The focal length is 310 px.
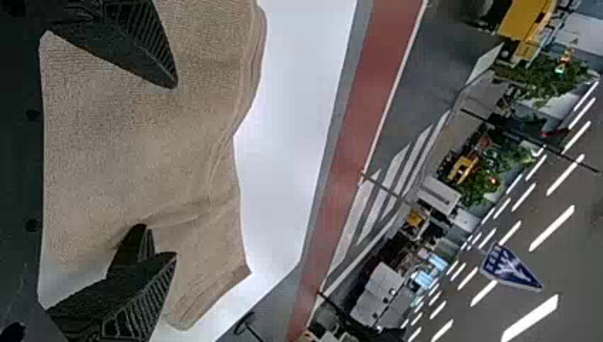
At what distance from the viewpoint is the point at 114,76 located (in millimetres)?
229

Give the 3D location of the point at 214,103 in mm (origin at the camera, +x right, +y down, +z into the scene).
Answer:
(-87, -66, 304)

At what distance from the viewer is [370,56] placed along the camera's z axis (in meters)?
2.41

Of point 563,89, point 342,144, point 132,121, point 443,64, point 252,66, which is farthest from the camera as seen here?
point 563,89

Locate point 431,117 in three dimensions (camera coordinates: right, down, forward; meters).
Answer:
(2.137, -0.857, 5.052)

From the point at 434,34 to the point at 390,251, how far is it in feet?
21.72

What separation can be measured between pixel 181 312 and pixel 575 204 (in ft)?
22.84

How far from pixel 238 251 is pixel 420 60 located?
3.34 m

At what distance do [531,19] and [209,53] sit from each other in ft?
14.95

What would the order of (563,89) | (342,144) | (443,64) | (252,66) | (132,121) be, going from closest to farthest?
(132,121), (252,66), (342,144), (443,64), (563,89)

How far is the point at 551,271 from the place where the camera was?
14.978 feet

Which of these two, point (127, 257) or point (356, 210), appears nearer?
point (127, 257)

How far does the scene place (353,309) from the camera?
27.514ft

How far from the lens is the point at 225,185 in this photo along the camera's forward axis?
1.337 ft

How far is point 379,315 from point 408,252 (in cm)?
192.1

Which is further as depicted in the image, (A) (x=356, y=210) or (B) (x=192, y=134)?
(A) (x=356, y=210)

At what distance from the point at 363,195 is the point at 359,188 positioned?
379 mm

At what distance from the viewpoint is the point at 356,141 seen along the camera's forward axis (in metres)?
3.15

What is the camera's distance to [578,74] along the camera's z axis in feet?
23.79

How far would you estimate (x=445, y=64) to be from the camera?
4.11 metres

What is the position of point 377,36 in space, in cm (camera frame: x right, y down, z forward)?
(57.6, -101.3, 233.1)

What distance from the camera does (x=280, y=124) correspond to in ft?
1.48

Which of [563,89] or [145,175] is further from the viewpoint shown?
[563,89]
